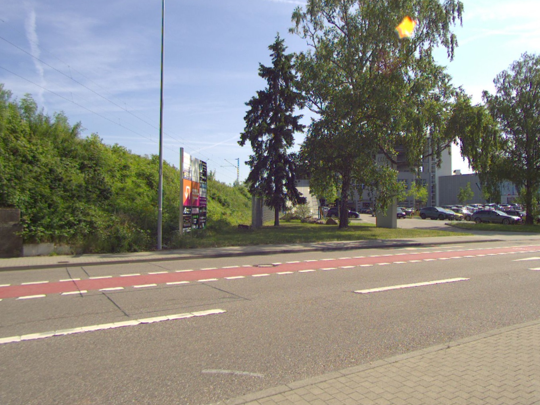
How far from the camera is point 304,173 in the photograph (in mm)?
30107

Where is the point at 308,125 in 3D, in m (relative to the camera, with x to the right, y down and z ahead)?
(2.49, -4.83, 25.50)

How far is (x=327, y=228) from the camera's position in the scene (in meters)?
25.6

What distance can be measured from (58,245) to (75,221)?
3.99 ft

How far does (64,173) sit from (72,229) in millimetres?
4674

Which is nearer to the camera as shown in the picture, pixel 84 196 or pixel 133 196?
pixel 84 196

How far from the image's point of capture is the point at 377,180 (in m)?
28.6

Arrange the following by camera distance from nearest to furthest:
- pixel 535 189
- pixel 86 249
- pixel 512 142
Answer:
pixel 86 249 < pixel 512 142 < pixel 535 189

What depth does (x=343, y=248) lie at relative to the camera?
52.9ft

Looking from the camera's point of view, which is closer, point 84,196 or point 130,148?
point 84,196

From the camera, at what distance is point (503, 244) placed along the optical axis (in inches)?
684

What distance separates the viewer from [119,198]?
66.6 feet

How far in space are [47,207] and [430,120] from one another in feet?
58.2

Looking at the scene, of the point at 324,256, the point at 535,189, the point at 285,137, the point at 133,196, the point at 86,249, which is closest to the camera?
the point at 324,256

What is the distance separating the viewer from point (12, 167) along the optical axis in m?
14.9

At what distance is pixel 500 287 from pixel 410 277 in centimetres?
182

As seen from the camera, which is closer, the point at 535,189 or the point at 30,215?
the point at 30,215

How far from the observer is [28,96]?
2127 centimetres

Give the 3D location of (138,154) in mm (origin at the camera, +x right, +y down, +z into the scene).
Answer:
(-11838, -4146, 35013)

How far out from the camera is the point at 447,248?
52.1ft

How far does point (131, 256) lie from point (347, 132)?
1459cm

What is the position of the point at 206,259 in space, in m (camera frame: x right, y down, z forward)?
(-2.06, 1.78, 12.73)

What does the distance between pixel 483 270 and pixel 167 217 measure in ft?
54.0
